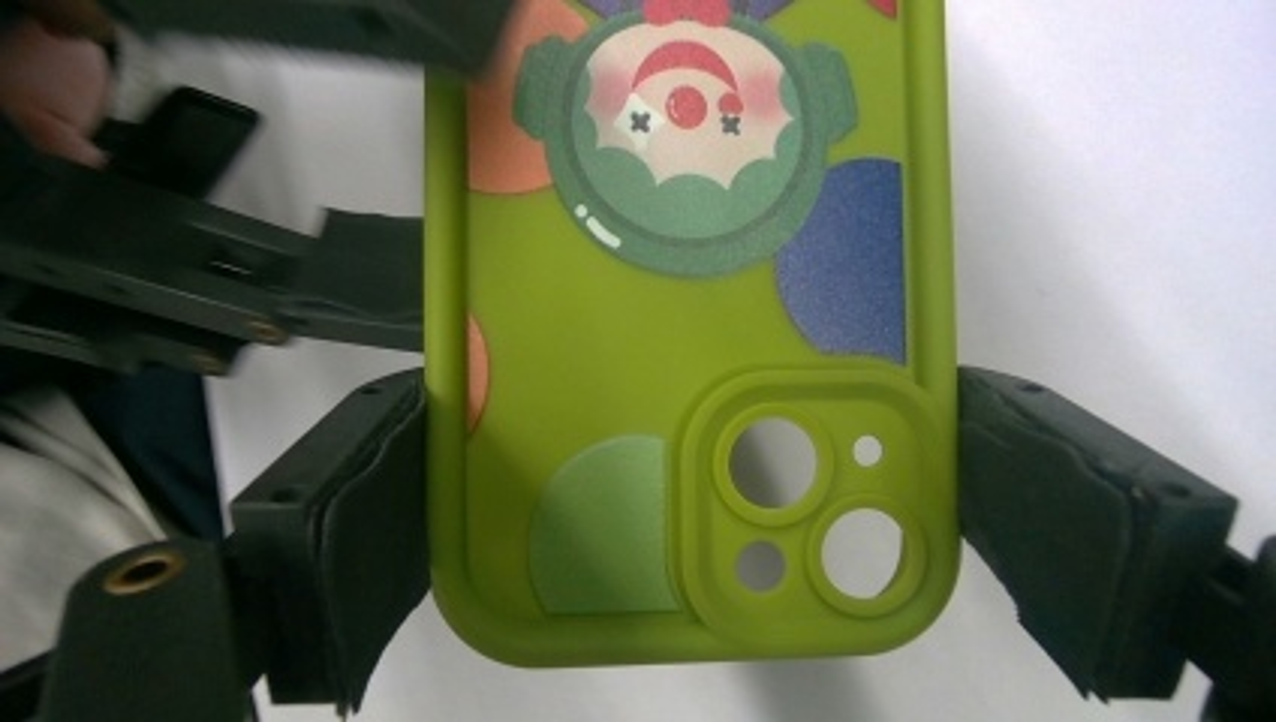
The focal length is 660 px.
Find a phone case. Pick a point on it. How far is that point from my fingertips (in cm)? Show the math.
Where the fingertips would meet: pixel (688, 398), depth: about 11.2 cm
Phone case: pixel (693, 368), depth: about 8.2 cm
Ahead = object depth - fingertip depth = 8.2 - 11.2 = -3.0 cm
Right of the fingertips: about -0.2 cm
Down from the fingertips: about -0.6 cm
Distance = sqrt(ahead^2 + right^2 + down^2) = sqrt((-3.0)^2 + (-0.2)^2 + (-0.6)^2) = 3.1 cm
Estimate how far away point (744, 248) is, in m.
0.082
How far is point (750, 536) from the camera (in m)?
0.083
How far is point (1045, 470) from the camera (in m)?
0.070
